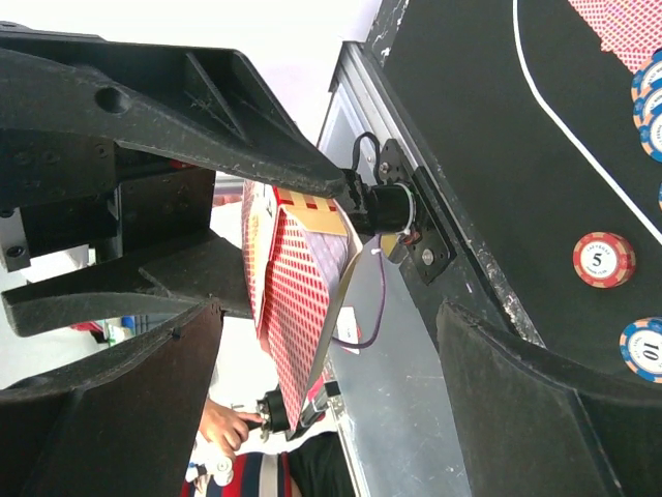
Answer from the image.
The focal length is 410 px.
Looking at this photo, what's the depth of the point at [494, 216]? Roughly is fine.
40 cm
Q: distance between the point at [494, 216] and the point at [560, 52]? Roughly is fine.
15 cm
the depth at the point at [417, 390]? Roughly is fine.
56 cm
Depth-wise, the point at [389, 124] or the point at [560, 52]: which comes first?
the point at [560, 52]
What depth does the camera see the point at [397, 166] at? Roughly is fine.
54 cm
How far into the scene is the point at [579, 227], counting from the camera? Roughly is fine.
31 cm
Tell me how far into the scene the point at [220, 134] sits, measured from the camera. Roughly is fine.
14 cm
Straight-line distance, the point at [220, 134] to the point at [579, 227]? Roughly is fine.
29 cm
